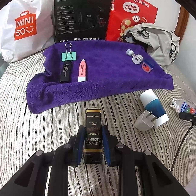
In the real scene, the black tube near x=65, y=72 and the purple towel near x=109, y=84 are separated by 10 centimeters, point to point.
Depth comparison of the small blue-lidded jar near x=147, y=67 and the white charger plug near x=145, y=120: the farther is the small blue-lidded jar.
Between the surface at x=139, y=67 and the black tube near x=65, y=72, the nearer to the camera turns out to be the black tube near x=65, y=72.
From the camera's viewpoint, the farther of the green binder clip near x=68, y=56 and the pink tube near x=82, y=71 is the green binder clip.
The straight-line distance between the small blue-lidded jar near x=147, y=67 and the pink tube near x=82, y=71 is 20 centimeters.
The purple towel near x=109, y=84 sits 16 centimeters from the camera.
